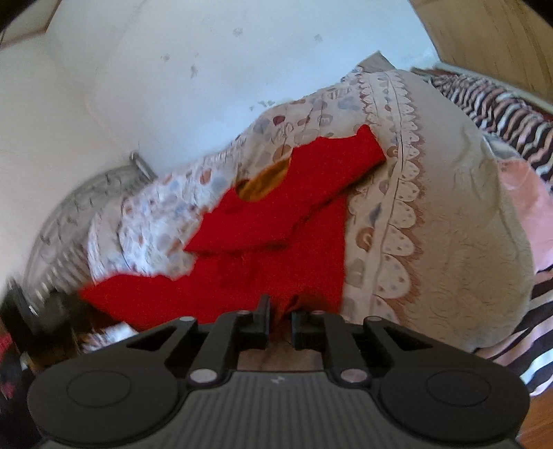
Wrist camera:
At which pixel can you see a beige patterned pillow, and how far away, in m? It may not be in the frame, in which case answer "n/a".
column 449, row 214, 0.24 m
Give the pixel coordinates of a red garment. It may not be in the frame, in which case answer "n/a".
column 276, row 214
If I drew a straight line from the surface at column 66, row 177 to the surface at column 76, row 147, how long would it be? (in m)
0.29 m
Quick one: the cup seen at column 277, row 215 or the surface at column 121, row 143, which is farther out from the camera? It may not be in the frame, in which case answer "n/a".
n/a
How far does the camera sit from the surface at column 205, row 76? (in m)
1.38 m
